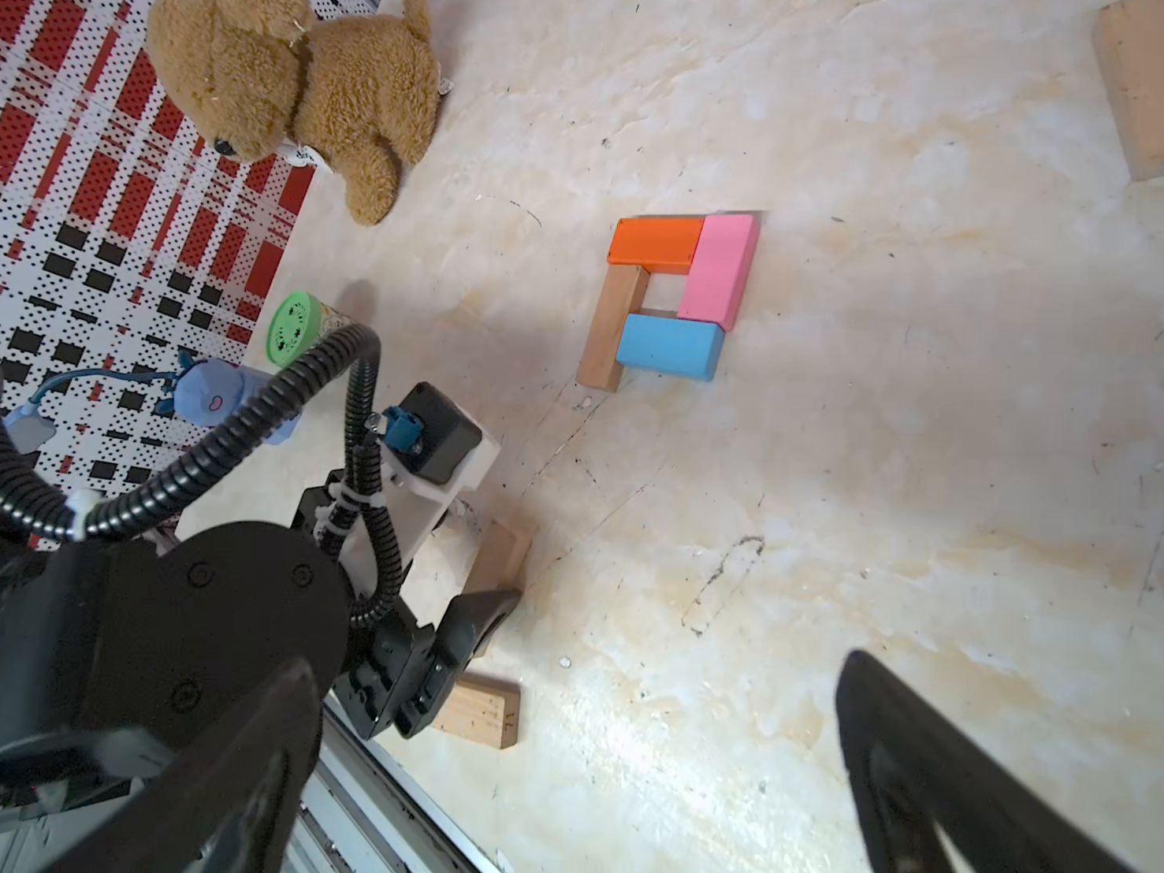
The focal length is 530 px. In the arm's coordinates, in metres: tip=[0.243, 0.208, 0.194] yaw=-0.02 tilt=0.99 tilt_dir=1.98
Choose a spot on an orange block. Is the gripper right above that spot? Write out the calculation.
Orange block: at (651, 242)
Spot straight below the gripper: (786, 661)
Error right in the image ≈ -0.041 m
Error up in the image ≈ 0.218 m
Image right, in the arm's axes = (cos(yaw), sin(yaw)) = (cos(-0.02), sin(-0.02)) = (1.000, -0.020)
Image up, in the arm's axes = (-sin(yaw), cos(yaw)) = (0.020, 1.000)
Move = error right × image right + error up × image up = -0.041 × (1.000, -0.020) + 0.218 × (0.020, 1.000) = (-0.037, 0.219) m
Goal = tip + move = (0.243, 0.208) + (-0.037, 0.219) = (0.206, 0.427) m
Distance to move = √((-0.037)² + 0.219²) = 0.222 m
Lined up (within 0.02 m)? 0.222 ≥ 0.02, so no
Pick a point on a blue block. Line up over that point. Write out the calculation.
Blue block: at (667, 344)
Spot straight below the gripper: (786, 661)
Error right in the image ≈ -0.037 m
Error up in the image ≈ 0.152 m
Image right, in the arm's axes = (cos(yaw), sin(yaw)) = (cos(-0.02), sin(-0.02)) = (1.000, -0.020)
Image up, in the arm's axes = (-sin(yaw), cos(yaw)) = (0.020, 1.000)
Move = error right × image right + error up × image up = -0.037 × (1.000, -0.020) + 0.152 × (0.020, 1.000) = (-0.034, 0.153) m
Goal = tip + move = (0.243, 0.208) + (-0.034, 0.153) = (0.209, 0.361) m
Distance to move = √((-0.034)² + 0.153²) = 0.157 m
Already lined up (within 0.02 m)? 0.157 ≥ 0.02, so no
